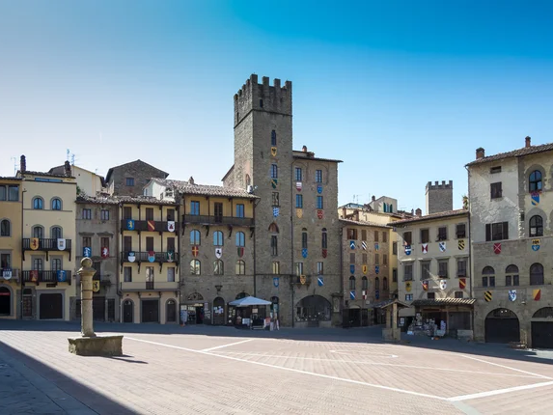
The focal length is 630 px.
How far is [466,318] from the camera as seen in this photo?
51.6 m

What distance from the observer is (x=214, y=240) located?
60.1m

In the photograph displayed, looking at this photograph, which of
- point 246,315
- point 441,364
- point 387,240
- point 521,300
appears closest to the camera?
point 441,364

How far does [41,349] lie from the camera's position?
2548cm

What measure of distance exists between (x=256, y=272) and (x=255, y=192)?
7.99 m

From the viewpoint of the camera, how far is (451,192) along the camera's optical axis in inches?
3090

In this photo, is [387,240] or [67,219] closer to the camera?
[67,219]

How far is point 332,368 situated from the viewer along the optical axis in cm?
2580

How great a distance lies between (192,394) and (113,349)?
29.4 feet

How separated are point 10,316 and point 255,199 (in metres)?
24.5

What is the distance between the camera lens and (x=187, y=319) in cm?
5751

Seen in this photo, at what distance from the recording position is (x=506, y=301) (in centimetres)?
4864

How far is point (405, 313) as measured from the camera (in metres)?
58.8

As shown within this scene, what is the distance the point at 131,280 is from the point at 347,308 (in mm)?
23490

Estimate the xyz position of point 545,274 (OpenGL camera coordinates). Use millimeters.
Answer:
(19772, -4925, -46329)

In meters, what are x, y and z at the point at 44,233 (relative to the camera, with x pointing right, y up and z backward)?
(-19.22, -2.12, -52.39)

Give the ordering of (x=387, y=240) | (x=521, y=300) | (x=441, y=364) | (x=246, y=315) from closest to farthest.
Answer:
(x=441, y=364) < (x=521, y=300) < (x=246, y=315) < (x=387, y=240)

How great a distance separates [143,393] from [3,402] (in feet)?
12.0

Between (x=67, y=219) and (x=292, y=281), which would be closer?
(x=67, y=219)

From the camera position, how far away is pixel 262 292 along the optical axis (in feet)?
203

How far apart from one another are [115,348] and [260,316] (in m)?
37.1

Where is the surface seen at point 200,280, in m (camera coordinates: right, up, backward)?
(-7.09, -6.78, -58.69)

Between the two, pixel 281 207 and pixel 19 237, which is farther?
pixel 281 207
